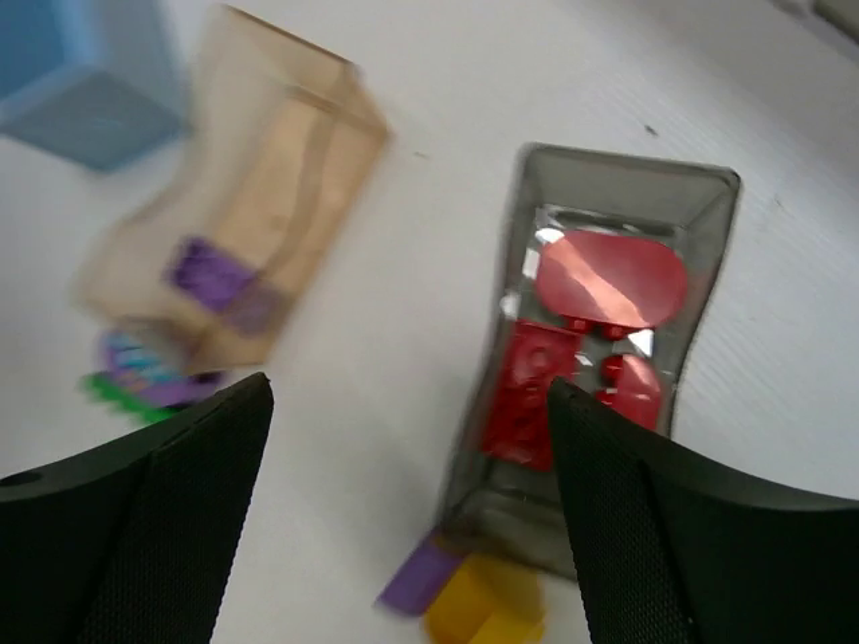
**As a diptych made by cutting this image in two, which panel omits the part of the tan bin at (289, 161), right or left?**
right

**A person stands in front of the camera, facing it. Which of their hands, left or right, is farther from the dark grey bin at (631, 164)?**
right

